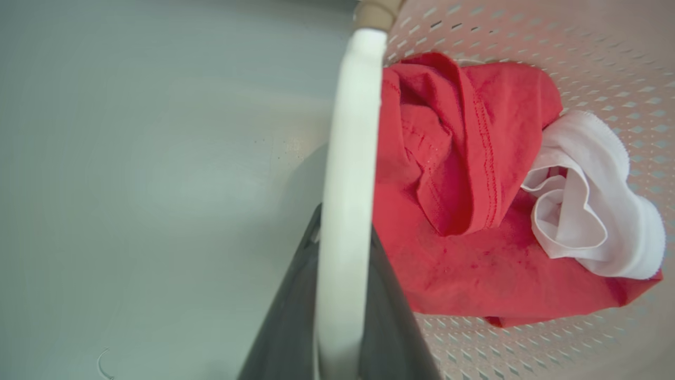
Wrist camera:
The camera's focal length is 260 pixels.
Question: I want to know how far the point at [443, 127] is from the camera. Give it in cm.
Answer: 13.0 cm

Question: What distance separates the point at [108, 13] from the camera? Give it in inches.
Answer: 6.2 in

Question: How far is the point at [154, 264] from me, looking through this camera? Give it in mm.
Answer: 194 mm

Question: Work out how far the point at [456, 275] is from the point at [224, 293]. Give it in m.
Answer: 0.178 m

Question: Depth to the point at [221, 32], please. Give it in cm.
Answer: 17.6 cm

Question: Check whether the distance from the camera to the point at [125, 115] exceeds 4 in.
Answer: yes

